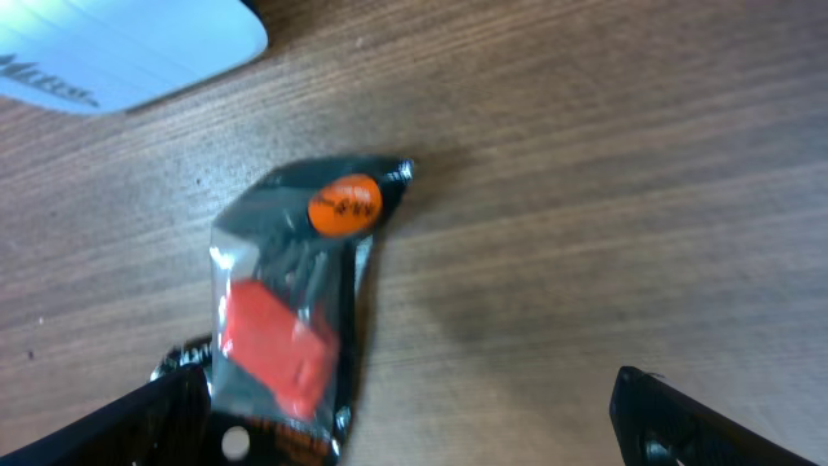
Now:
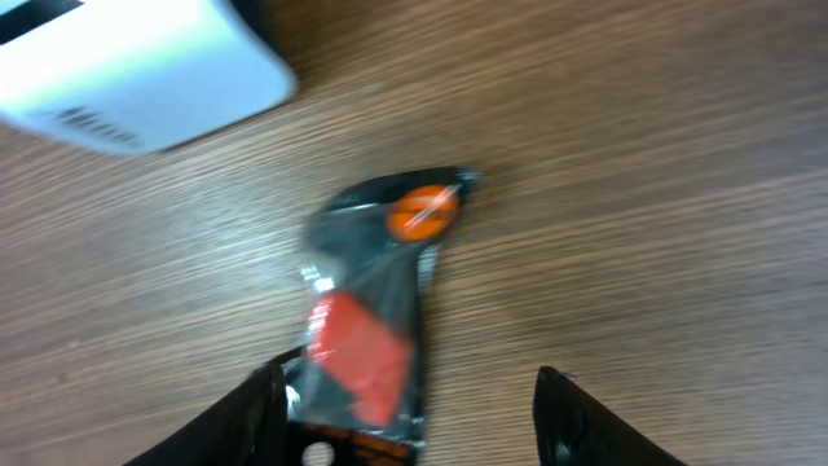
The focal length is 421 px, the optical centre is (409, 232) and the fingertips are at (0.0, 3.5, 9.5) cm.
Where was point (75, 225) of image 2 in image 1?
[37, 193]
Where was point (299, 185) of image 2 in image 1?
[279, 154]
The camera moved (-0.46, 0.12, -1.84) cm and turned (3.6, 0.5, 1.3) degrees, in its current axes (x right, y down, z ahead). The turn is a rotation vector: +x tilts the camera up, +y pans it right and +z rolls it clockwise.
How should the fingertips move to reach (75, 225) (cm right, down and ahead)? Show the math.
Match in image 1: (37, 193)
Lens distortion: small
Without the rotation = (37, 193) rotated by (-3.6, -0.5, -1.3) degrees = (31, 228)
Disparity in x = 31 - 75 = -44 px
Pixels from centre = 31 - 409 = -378 px
Depth = (focal length * move right - pixels from centre * move ahead) / disparity = (421 * (-0.46) - (-378) * (-1.84)) / (-44) = (-193.66 - 695.52) / (-44) = -889.18 / (-44) = 20.2 cm
Right of the camera ≈ -16.3 cm
Down from the camera ≈ -0.3 cm
From the fingertips = (right, down, depth) - fingertips = (-16.3, -0.3, 20.2) - (0.0, 3.5, 9.5) = (-16.3, -3.8, 10.7) cm
Between the fingers? no
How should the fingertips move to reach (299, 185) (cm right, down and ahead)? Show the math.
Match in image 1: (279, 154)
Lens distortion: small
Without the rotation = (279, 154) rotated by (-3.6, -0.5, -1.3) degrees = (275, 184)
Disparity in x = 275 - 299 = -24 px
Pixels from centre = 275 - 409 = -134 px
Depth = (focal length * move right - pixels from centre * move ahead) / disparity = (421 * (-0.46) - (-134) * (-1.84)) / (-24) = (-193.66 - 246.56) / (-24) = -440.22 / (-24) = 18.3 cm
Right of the camera = (x - centre x) * depth / focal length = (299 - 409) * 18.3 / 421 = -4.8 cm
Down from the camera = (y - centre y) * depth / focal length = (185 - 232) * 18.3 / 421 = -2.0 cm
From the fingertips = (right, down, depth) - fingertips = (-4.8, -2.0, 18.3) - (0.0, 3.5, 9.5) = (-4.8, -5.5, 8.8) cm
Between the fingers? no
